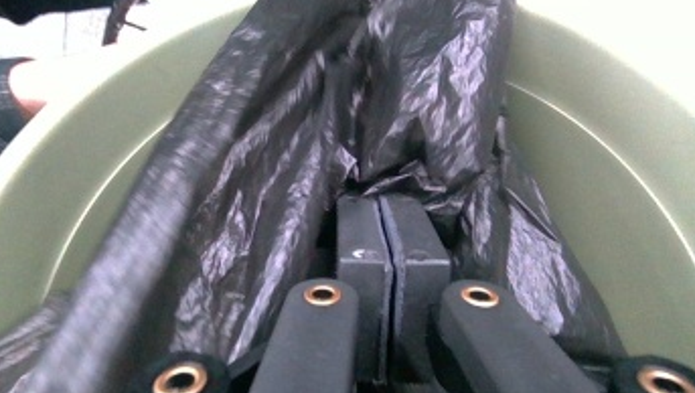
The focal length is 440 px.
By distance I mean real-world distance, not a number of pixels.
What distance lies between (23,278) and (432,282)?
0.420 ft

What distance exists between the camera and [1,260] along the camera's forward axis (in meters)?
0.125

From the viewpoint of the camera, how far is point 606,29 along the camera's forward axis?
12.6cm

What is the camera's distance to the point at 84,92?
13.3cm

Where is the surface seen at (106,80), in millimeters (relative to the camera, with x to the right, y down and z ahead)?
(-77, -37, 136)

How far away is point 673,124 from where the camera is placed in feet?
0.398

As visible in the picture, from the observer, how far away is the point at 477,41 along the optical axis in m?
0.106

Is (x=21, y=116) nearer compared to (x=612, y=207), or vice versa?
(x=612, y=207)

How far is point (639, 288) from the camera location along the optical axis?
144 mm

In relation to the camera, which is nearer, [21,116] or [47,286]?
[47,286]

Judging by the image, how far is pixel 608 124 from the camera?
138 millimetres

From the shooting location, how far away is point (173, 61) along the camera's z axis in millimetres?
147

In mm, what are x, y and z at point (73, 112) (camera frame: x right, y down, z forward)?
(-85, -26, 133)

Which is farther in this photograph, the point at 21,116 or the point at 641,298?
the point at 21,116

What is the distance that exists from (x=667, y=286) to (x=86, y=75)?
0.623 feet

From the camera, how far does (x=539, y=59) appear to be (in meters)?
0.141

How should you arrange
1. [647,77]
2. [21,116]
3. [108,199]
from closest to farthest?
1. [647,77]
2. [108,199]
3. [21,116]

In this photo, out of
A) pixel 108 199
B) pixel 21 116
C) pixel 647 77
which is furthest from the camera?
pixel 21 116

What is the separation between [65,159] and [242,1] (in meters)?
0.078

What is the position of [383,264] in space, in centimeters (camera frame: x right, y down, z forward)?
(0.6, 1.2, 7.8)

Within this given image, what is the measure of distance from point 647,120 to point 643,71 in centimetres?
1.4
